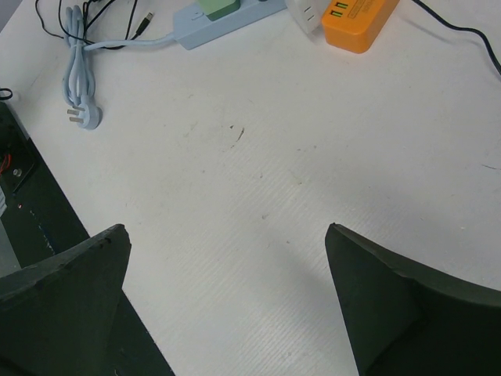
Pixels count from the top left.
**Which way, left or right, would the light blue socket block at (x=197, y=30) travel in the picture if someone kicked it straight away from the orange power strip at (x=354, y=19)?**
Left

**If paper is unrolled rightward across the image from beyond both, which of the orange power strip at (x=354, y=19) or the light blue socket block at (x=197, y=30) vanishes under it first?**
The light blue socket block

